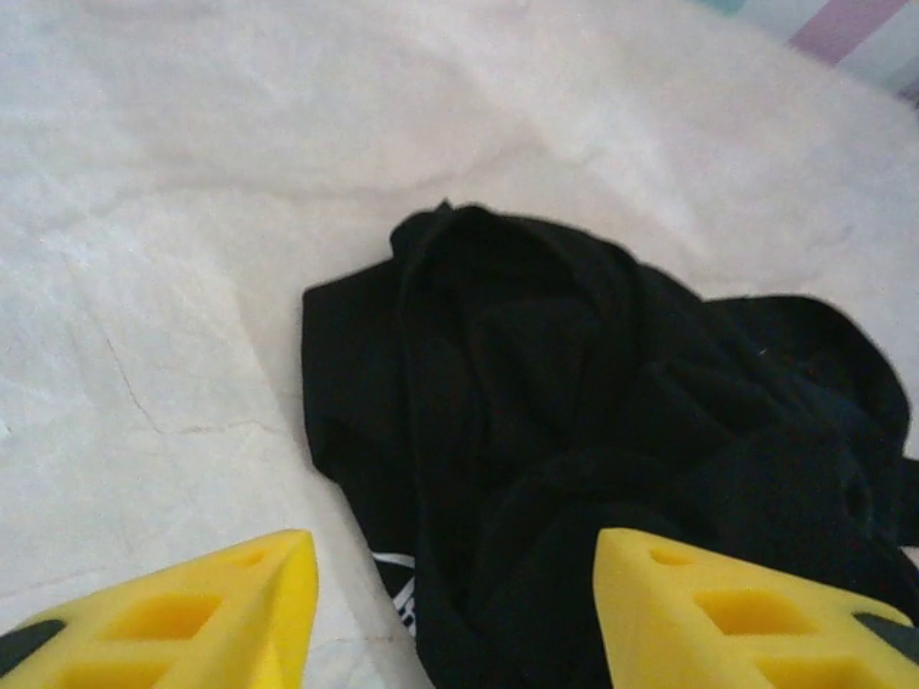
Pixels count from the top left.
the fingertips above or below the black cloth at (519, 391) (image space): below
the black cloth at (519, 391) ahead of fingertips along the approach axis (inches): 5.5
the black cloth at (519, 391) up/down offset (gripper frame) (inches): 2.0 down
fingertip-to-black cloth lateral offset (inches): 1.1 right
